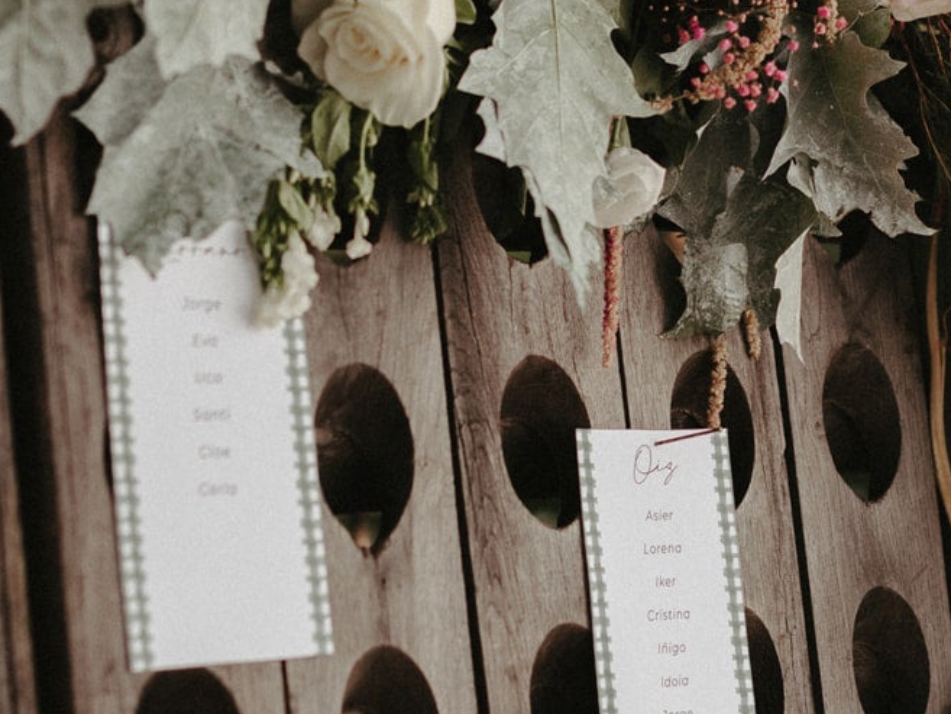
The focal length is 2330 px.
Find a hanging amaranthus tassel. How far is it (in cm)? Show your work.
Pixel: (611, 288)
Opposite edges: (607, 370), (614, 228)
Size in the image = √((614 − 607)² + (370 − 228)²) = 142 px
True size ≈ 7.0 cm
Depth = focal length × true size / size in the image = 2330 × 7.0 / 142 = 114.9 cm
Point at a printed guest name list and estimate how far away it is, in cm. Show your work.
Pixel: (210, 464)
Opposite edges: (183, 246), (238, 659)
Size in the image = √((238 − 183)² + (659 − 246)²) = 417 px
True size ≈ 18.5 cm
Depth = focal length × true size / size in the image = 2330 × 18.5 / 417 = 103.4 cm
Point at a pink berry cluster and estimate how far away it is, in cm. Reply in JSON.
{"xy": [747, 23], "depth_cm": 117.7}
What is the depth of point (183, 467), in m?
1.032
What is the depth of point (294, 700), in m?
1.052
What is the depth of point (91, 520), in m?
1.007
